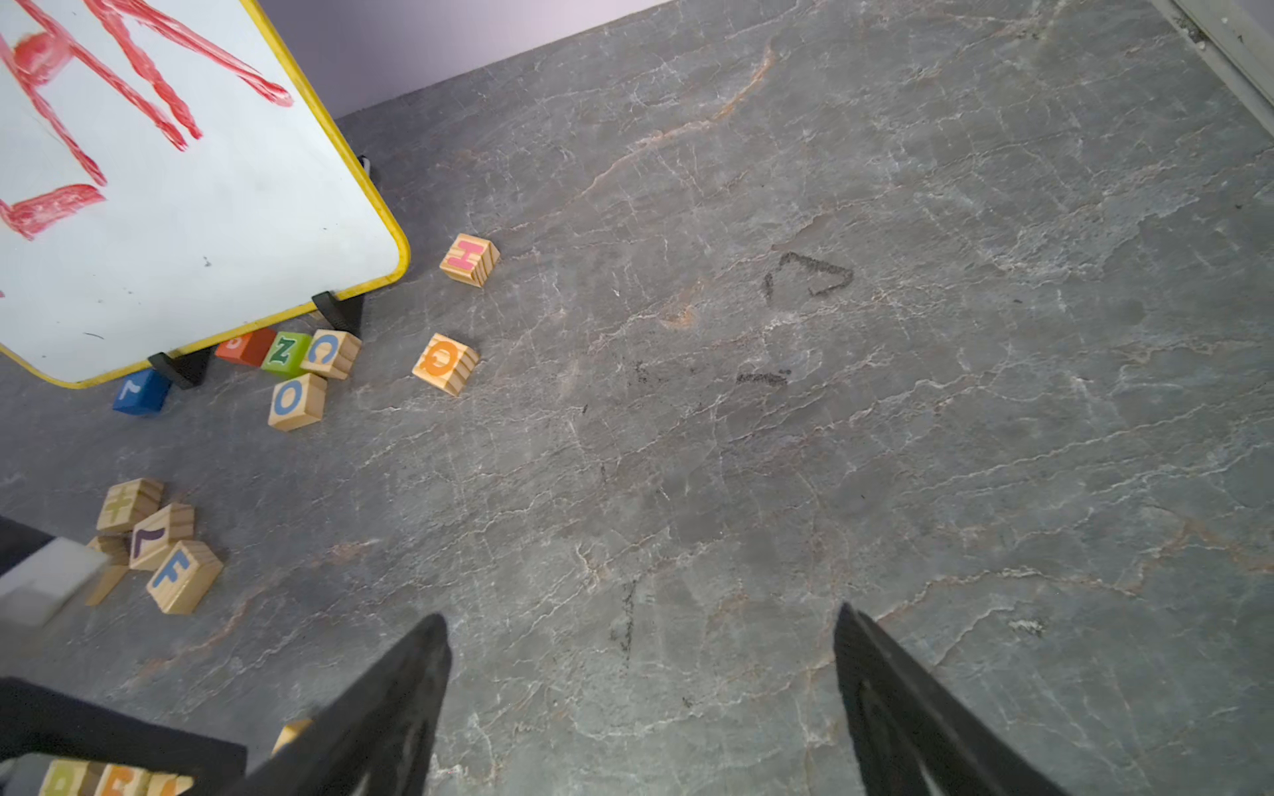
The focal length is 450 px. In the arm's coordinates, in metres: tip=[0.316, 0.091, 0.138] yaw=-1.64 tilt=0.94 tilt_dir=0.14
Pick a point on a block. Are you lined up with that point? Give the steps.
Block: pixel (179, 584)
Going straight down, the gripper lands at: (713, 629)
Offset right in the image ≈ -0.322 m
Offset up in the image ≈ 0.016 m
Image right, in the arm's axes = (cos(yaw), sin(yaw)) = (cos(-1.64), sin(-1.64)) = (-0.069, -0.998)
Image up, in the arm's axes = (-sin(yaw), cos(yaw)) = (0.998, -0.069)
Move = offset right × image right + offset up × image up = -0.322 × (-0.069, -0.998) + 0.016 × (0.998, -0.069) = (0.038, 0.320) m
Target = tip + move = (0.316, 0.091) + (0.038, 0.320) = (0.354, 0.411) m
Distance to move = √(0.038² + 0.320²) = 0.322 m
Lined up (within 0.02 m)? 0.322 ≥ 0.02, so no
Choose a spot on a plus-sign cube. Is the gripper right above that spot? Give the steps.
Plus-sign cube: pixel (130, 504)
Going straight down, the gripper lands at: (713, 629)
Offset right in the image ≈ -0.392 m
Offset up in the image ≈ 0.064 m
Image right, in the arm's axes = (cos(yaw), sin(yaw)) = (cos(-1.64), sin(-1.64)) = (-0.069, -0.998)
Image up, in the arm's axes = (-sin(yaw), cos(yaw)) = (0.998, -0.069)
Move = offset right × image right + offset up × image up = -0.392 × (-0.069, -0.998) + 0.064 × (0.998, -0.069) = (0.091, 0.387) m
Target = tip + move = (0.316, 0.091) + (0.091, 0.387) = (0.407, 0.478) m
Distance to move = √(0.091² + 0.387²) = 0.398 m
Lined up (within 0.02 m)? 0.398 ≥ 0.02, so no
